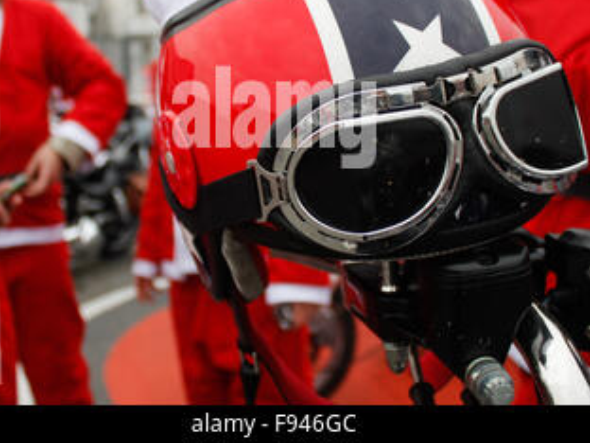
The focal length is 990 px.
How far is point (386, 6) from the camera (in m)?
0.678
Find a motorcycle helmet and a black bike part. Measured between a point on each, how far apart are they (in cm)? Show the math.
Motorcycle helmet: at (347, 78), depth: about 66.4 cm
Black bike part: at (449, 301), depth: about 67.2 cm
Difference across the image: about 16.6 cm
Depth difference = 67.2 - 66.4 = 0.8 cm
Straight-line distance = sqrt(difference across the image^2 + depth difference^2) = sqrt(16.6^2 + 0.8^2) = 16.6 cm
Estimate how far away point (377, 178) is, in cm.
65.9
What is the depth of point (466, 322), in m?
0.670
